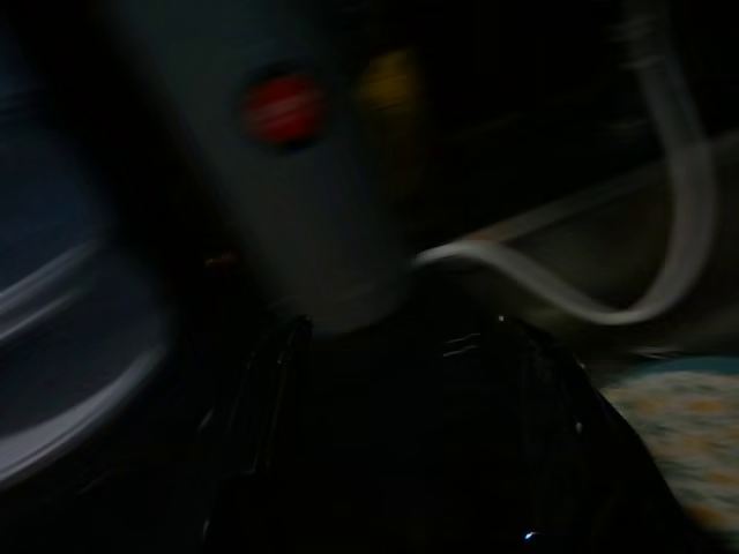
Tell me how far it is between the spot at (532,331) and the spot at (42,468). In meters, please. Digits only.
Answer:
0.367
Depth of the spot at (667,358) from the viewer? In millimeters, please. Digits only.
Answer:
467
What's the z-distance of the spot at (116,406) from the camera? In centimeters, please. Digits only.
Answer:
33.8
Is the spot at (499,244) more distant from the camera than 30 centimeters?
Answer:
yes
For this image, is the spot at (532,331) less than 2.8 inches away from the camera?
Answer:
no
